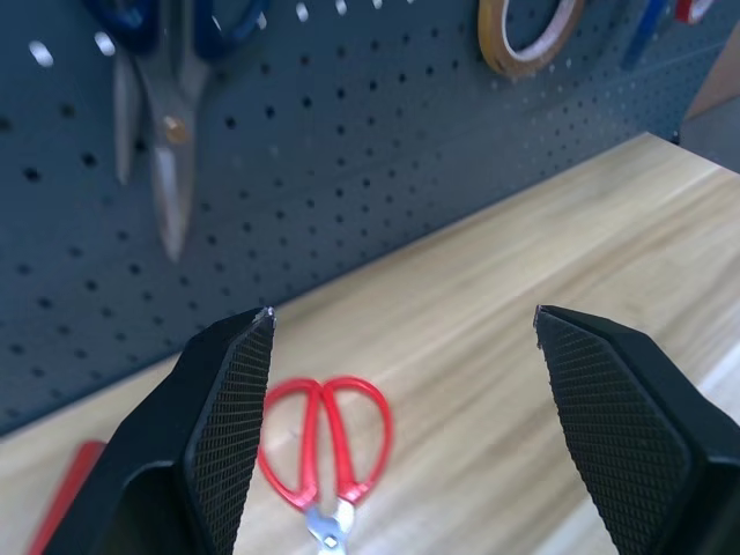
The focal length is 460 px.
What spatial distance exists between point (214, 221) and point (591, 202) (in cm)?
38.7

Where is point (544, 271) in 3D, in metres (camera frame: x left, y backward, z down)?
(-0.153, -0.405, -0.008)

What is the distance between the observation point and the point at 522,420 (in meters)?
0.304

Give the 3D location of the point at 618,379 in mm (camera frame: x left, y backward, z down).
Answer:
(-40, -74, 16)

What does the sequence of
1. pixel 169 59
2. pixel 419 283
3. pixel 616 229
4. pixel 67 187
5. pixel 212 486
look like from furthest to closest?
pixel 616 229 > pixel 419 283 > pixel 67 187 > pixel 169 59 > pixel 212 486

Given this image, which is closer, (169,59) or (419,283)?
(169,59)

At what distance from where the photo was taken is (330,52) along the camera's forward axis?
0.817 ft

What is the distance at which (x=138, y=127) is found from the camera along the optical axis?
206 millimetres

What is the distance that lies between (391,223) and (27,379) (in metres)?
0.273

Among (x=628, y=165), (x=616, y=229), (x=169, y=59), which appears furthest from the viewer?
(x=628, y=165)

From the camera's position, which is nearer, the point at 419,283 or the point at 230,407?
the point at 230,407

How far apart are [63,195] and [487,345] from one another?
0.283m

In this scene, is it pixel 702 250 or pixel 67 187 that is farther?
pixel 702 250

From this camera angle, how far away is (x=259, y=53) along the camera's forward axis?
225 mm

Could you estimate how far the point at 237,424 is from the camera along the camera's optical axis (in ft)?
0.251

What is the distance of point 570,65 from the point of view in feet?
1.283

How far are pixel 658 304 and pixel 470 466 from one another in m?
0.226

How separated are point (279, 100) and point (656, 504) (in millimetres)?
243

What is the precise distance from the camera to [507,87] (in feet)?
1.178

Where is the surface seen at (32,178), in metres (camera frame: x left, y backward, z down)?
(0.152, -0.203, -0.046)

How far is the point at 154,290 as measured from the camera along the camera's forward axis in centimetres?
28.4

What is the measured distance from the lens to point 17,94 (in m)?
0.180

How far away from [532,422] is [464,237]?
0.188 metres
